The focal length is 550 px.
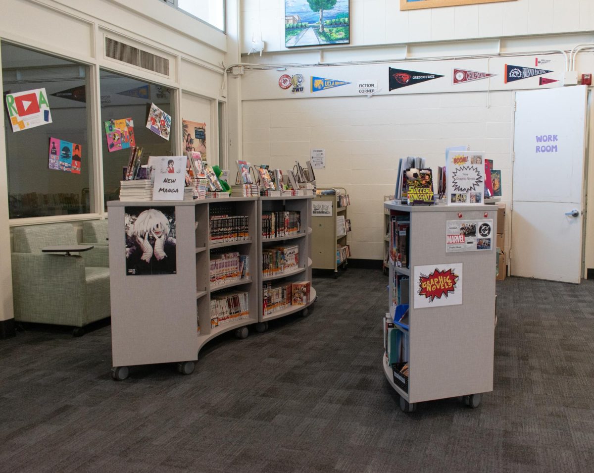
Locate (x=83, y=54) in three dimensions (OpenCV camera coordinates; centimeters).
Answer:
(-217, -185, 561)

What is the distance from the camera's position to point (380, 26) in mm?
8016

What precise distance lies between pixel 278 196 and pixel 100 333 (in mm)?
1999

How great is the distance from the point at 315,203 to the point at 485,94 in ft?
9.35

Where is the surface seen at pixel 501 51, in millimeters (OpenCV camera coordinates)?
(2827, -2563, 7641)

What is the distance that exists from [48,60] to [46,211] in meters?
1.43

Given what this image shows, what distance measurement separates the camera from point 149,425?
119 inches

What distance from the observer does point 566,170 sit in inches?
281

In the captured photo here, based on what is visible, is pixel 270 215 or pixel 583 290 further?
pixel 583 290

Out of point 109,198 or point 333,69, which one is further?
point 333,69

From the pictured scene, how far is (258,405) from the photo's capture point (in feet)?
10.8

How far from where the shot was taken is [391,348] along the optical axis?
3.39m

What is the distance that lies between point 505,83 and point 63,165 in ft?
19.0

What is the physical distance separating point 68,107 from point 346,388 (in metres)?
3.95

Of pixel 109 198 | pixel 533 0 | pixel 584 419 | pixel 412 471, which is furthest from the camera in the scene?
pixel 533 0

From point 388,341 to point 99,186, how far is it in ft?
12.3

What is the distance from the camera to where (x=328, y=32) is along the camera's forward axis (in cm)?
821

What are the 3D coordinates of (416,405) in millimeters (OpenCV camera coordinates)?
(704, 1001, 3262)

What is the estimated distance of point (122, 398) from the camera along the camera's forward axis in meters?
3.39

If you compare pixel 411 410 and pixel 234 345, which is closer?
pixel 411 410

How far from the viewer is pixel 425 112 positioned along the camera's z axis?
26.3 feet

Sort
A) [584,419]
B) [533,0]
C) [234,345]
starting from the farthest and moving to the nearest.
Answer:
[533,0] > [234,345] > [584,419]

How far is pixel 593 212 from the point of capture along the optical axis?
7.41 meters
